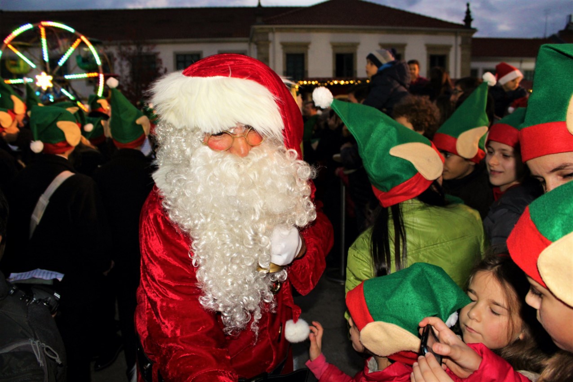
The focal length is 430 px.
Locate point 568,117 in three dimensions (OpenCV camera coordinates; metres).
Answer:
(0.91, -0.24, 1.38)

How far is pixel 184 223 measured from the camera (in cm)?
162

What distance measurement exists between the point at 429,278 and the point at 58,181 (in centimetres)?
268

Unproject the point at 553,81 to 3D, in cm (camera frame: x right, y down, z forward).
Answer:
(94, -38, 150)

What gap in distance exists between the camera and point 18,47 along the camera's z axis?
13000 millimetres

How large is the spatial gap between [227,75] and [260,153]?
0.33 meters

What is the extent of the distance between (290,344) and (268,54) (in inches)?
1194

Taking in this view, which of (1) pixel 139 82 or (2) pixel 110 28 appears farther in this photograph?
(2) pixel 110 28

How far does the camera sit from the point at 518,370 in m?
1.64

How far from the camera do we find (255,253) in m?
1.69

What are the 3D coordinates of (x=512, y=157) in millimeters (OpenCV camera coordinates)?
(1524, -223, 2895)

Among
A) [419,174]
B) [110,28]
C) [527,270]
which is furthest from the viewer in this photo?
[110,28]

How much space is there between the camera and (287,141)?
70.6 inches

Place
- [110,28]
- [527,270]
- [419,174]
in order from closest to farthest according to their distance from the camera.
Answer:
1. [527,270]
2. [419,174]
3. [110,28]

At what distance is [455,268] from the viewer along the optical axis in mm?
2166

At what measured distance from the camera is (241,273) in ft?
5.50

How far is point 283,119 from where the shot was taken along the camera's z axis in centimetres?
174

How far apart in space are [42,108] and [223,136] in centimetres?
252

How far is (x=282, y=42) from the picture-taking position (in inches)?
1206

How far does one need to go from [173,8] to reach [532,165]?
4233 cm

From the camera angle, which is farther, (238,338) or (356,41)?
(356,41)

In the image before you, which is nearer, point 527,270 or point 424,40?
point 527,270

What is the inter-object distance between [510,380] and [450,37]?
119 ft
